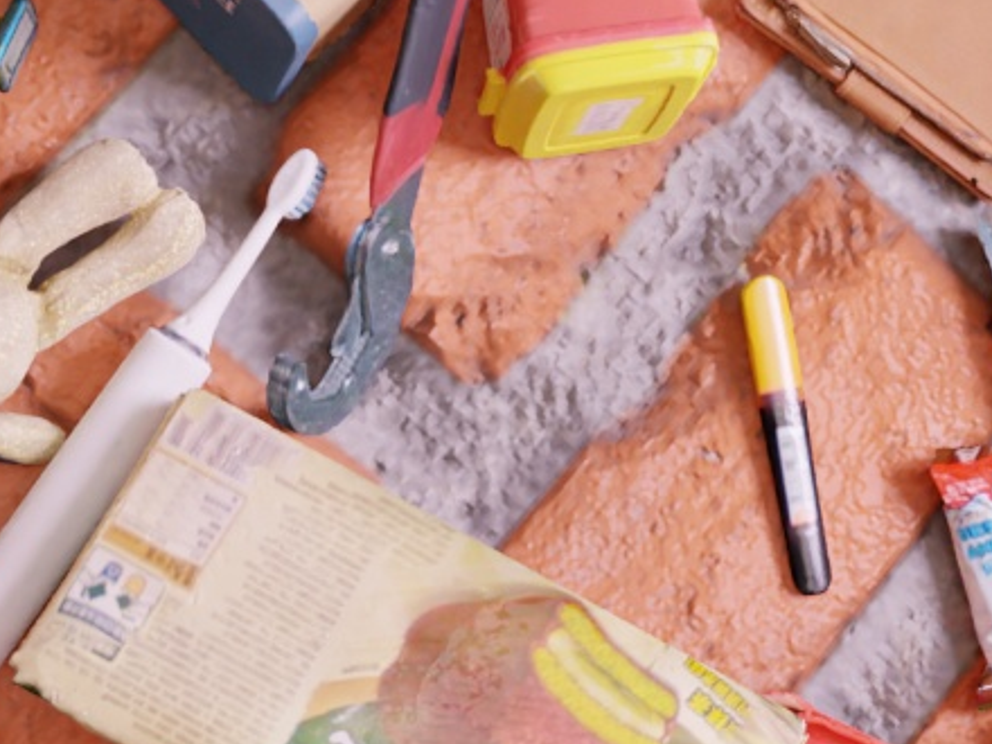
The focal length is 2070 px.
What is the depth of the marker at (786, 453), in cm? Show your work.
Opposite edges: (760, 274), (812, 594)
Physical size parallel to the image plane ≈ 12.4 cm
Apparent size = √((812 - 760)² + (594 - 274)²) = 324 px
Distance = focal length × physical size / apparent size = 2070 × 12.4 / 324 = 79.2 cm
